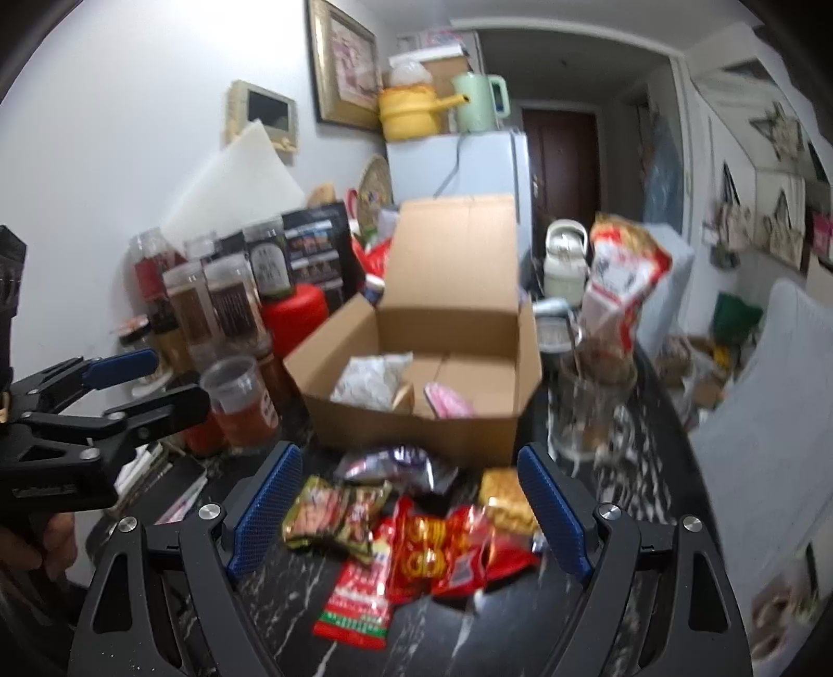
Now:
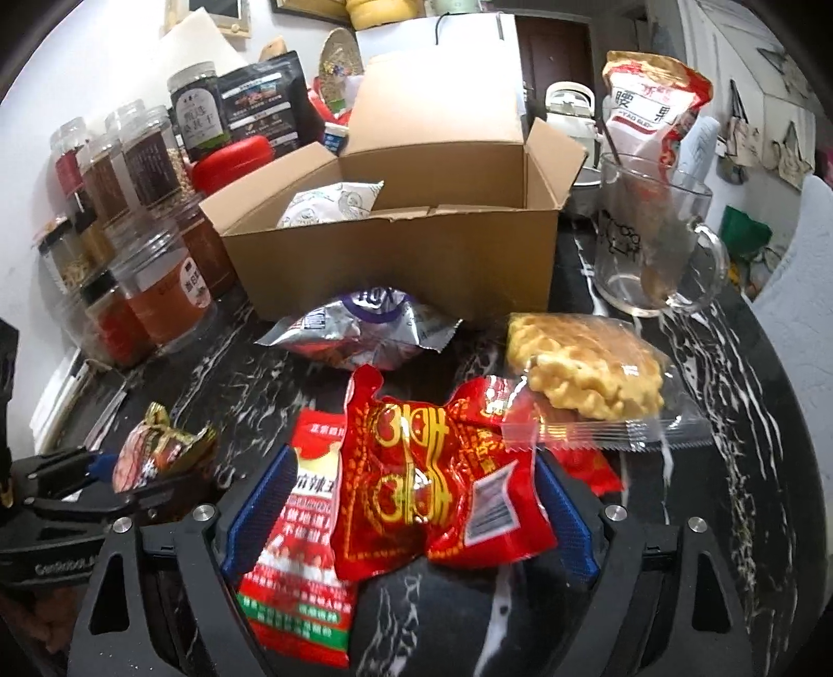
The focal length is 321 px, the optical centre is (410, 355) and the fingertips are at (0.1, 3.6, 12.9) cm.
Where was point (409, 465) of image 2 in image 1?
[425, 550]
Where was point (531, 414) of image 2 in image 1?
[485, 529]
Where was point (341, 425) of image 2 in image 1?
[390, 527]
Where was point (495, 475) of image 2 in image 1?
[466, 556]
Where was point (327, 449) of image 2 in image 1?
[379, 536]
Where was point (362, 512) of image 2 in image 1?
[400, 570]
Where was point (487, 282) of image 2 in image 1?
[474, 450]
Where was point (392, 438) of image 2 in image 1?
[418, 537]
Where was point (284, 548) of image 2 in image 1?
[354, 586]
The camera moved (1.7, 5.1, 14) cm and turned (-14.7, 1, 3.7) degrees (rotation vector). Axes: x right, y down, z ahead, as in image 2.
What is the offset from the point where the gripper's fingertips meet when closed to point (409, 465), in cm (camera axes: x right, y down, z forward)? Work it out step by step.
In image 1: (425, 550)
Lens distortion: too large to triangulate
Depth by eye ≈ 12.0 cm
Right of the camera ≈ 0.0 cm
Down from the camera ≈ 4.3 cm
Offset = (right, down, depth) - fingertips = (0.0, 4.3, 12.0) - (0.1, 3.6, 12.9) = (-0.1, 0.7, -0.9) cm
Between the fingers? yes
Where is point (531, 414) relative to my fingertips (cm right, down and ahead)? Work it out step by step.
In image 1: (485, 529)
Lens distortion: too large to triangulate
Depth by eye ≈ 11.4 cm
Right of the camera ≈ 4.6 cm
Down from the camera ≈ 2.2 cm
Offset = (right, down, depth) - fingertips = (4.6, 2.2, 11.4) - (0.1, 3.6, 12.9) = (4.5, -1.4, -1.5) cm
Between the fingers? maybe
